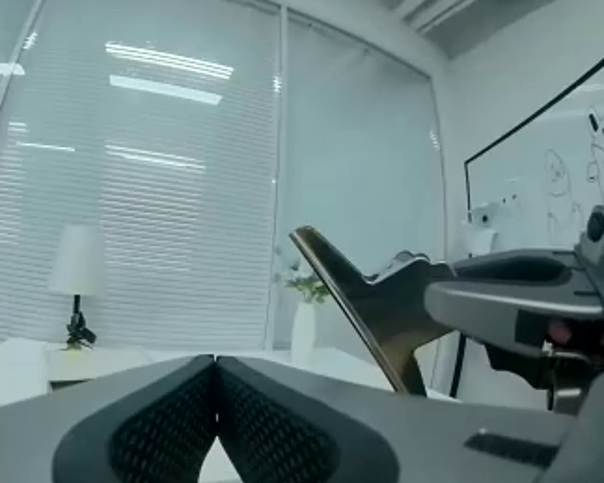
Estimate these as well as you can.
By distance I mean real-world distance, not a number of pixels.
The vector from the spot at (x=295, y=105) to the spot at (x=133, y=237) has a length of 0.87 m.
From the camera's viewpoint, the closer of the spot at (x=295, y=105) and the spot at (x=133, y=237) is the spot at (x=133, y=237).
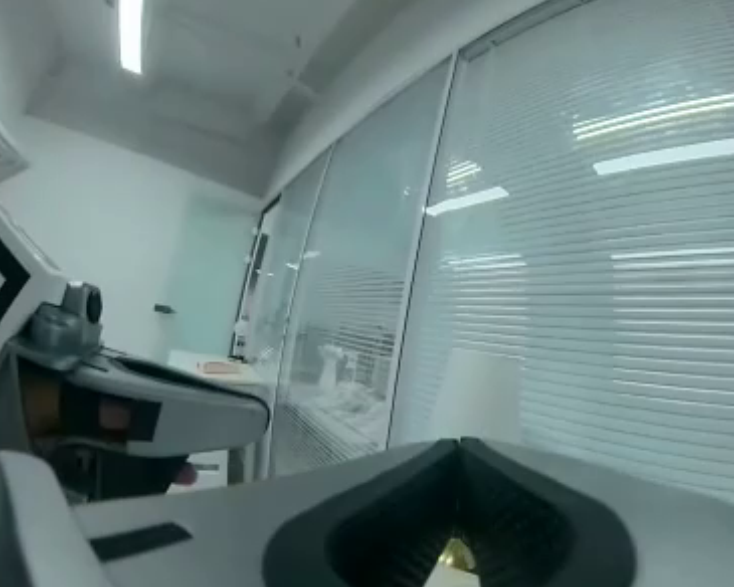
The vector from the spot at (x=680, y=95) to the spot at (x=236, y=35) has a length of 3.48 m.
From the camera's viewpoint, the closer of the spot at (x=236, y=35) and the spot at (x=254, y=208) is the spot at (x=236, y=35).
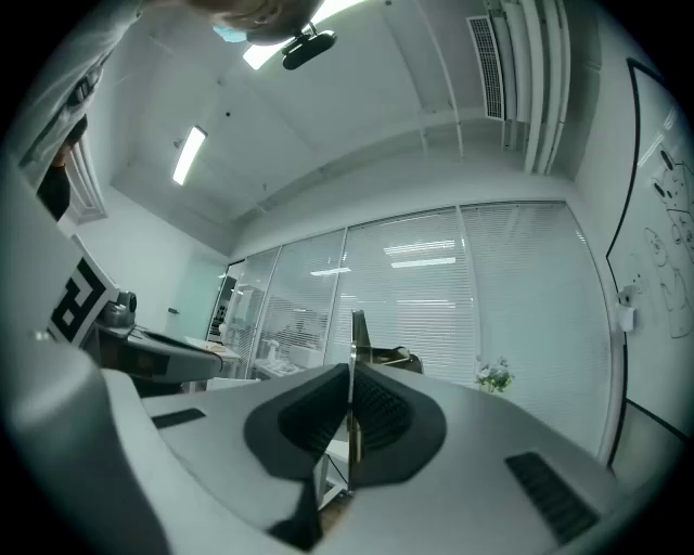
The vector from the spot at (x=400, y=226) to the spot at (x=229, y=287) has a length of 3.56 m.
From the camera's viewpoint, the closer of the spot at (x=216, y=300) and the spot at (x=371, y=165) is the spot at (x=371, y=165).
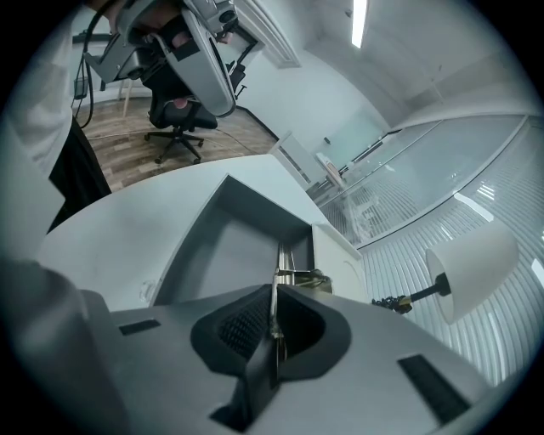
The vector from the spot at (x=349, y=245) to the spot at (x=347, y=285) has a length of 0.07 m.
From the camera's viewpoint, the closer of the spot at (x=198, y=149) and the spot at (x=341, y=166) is the spot at (x=198, y=149).
